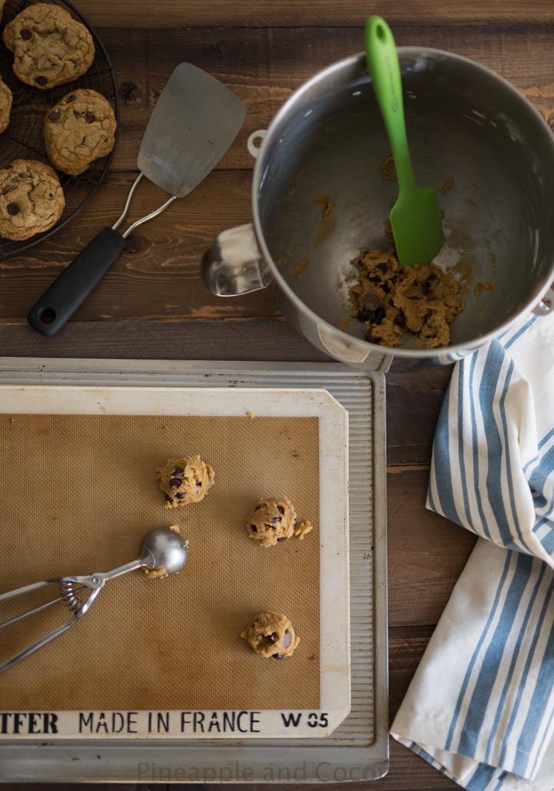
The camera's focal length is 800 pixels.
Between the spatula's black handle at (76, 282) and the green silicone spatula at (411, 196), what's the distance?
a: 28.2 cm
b: 44.9 cm
c: 17.7 cm
d: 11.1 cm
=> a: 28.2 cm
Between the metal spatula at (167, 165) and the surface at (350, 263), what's the distance?
a: 178.2 cm
b: 17.7 cm
c: 82.6 cm
d: 38.3 cm
=> b: 17.7 cm
Between the surface at (253, 385) and the surface at (37, 186), what's the distance?
a: 67.4 cm
b: 24.2 cm
c: 14.5 cm
d: 40.3 cm
=> b: 24.2 cm
Tell me the distance from the viewpoint to the surface at (350, 263).
a: 66.7 cm
b: 33.7 cm
=> a: 66.7 cm
I'd like the distance from the camera to the metal spatula at (167, 165).
a: 68.0 cm
b: 121.4 cm
=> a: 68.0 cm
How far does the camera sit from the green silicone spatula at (411, 196)?
a: 21.3 cm
b: 105.0 cm
c: 36.2 cm
d: 61.7 cm
=> d: 61.7 cm
